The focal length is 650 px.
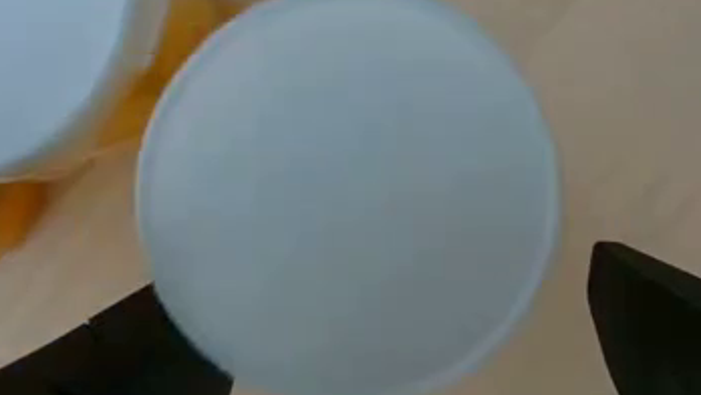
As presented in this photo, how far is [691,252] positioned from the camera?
14.0cm

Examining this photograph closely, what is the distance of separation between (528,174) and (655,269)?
0.037 meters

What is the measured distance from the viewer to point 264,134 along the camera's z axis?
0.069 meters

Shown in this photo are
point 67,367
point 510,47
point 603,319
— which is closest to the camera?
point 67,367

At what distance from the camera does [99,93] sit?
2.80 inches

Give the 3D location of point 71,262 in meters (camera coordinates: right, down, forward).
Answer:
(-0.059, 0.014, 0.139)

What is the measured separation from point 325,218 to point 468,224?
0.050 feet

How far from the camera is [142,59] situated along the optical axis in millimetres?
77

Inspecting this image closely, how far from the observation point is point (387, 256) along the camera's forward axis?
7.0 cm

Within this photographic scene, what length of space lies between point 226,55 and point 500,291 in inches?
1.52

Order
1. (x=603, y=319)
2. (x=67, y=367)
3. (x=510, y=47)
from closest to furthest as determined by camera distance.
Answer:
(x=67, y=367) < (x=603, y=319) < (x=510, y=47)

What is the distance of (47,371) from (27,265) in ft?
0.271

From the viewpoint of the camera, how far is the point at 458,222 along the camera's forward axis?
2.75 inches

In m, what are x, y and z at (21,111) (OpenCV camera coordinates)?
(-0.036, -0.009, 0.070)

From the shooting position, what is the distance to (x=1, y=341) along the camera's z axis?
0.462ft

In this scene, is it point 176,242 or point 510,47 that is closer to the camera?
point 176,242

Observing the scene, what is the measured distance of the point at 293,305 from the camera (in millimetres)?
70

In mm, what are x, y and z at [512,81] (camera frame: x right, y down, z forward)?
(18, -13, 70)

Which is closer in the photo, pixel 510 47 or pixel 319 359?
pixel 319 359

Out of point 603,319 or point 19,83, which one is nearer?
point 19,83

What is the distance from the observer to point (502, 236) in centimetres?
7.0
